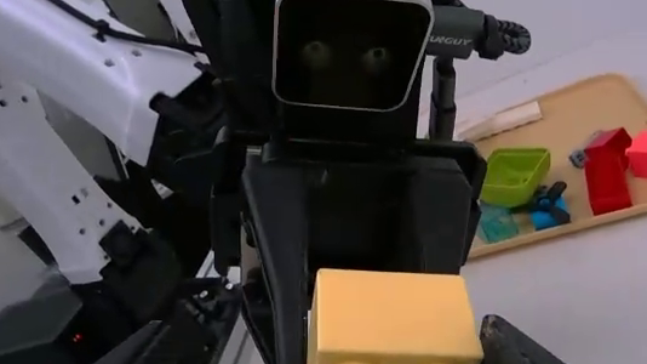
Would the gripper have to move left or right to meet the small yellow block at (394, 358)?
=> Right!
